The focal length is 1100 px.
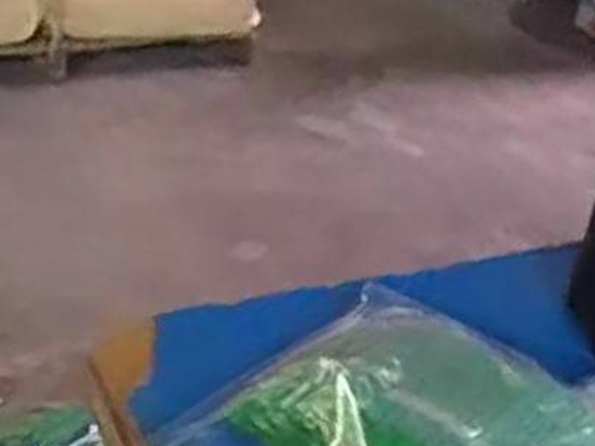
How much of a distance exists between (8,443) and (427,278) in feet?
3.09

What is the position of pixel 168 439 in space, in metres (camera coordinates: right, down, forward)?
(-0.080, 0.134, 0.675)

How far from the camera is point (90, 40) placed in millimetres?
2667

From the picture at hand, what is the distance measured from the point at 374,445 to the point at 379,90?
84.16 inches

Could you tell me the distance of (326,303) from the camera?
0.80 m

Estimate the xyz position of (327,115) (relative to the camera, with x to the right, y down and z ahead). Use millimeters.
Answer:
(72, -254, 2646)

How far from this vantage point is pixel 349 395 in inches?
27.40

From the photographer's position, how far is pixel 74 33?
263.1cm

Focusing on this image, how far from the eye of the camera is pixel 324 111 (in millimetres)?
2653

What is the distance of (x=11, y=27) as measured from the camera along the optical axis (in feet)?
8.28

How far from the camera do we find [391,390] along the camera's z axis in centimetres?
69.9

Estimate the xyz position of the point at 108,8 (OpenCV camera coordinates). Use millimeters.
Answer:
(-441, -499, 2612)

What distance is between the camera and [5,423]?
1637 millimetres

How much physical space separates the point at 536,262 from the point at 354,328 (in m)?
0.20

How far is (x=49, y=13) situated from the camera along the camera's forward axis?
2559 mm
